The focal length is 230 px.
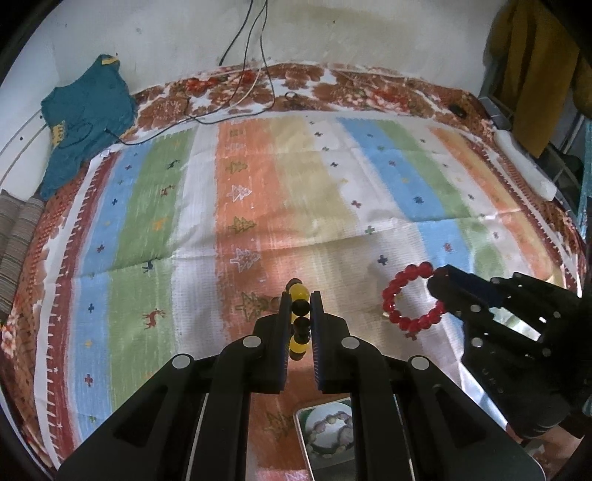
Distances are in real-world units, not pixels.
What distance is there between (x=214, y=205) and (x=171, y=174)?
0.143 metres

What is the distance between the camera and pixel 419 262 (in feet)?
1.029

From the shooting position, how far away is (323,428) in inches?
7.29

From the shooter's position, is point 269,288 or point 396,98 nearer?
point 269,288

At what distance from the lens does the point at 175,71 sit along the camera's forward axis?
23.28 inches

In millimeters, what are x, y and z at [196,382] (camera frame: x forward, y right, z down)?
(61, -35, 47)

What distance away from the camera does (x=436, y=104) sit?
69.3 centimetres

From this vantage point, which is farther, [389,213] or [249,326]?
[389,213]

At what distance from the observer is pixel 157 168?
396mm

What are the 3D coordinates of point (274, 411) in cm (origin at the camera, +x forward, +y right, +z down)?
(19.5, -2.7, 18.0)

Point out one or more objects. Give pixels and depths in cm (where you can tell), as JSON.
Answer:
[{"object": "open metal box", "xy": [302, 436]}, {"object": "yellow-and-black bead bracelet", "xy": [299, 321]}, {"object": "teal garment", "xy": [85, 114]}, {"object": "striped cloth", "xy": [326, 192], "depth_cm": 37.9}, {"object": "pale bead bracelet", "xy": [329, 433]}]

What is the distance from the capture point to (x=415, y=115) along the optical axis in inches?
25.47

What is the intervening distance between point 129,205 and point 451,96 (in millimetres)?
1261

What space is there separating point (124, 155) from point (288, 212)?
0.479m

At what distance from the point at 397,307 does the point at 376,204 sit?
7.14 inches

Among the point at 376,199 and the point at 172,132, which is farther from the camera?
the point at 172,132

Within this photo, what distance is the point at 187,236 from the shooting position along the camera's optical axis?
0.311 m

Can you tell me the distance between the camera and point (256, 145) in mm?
442
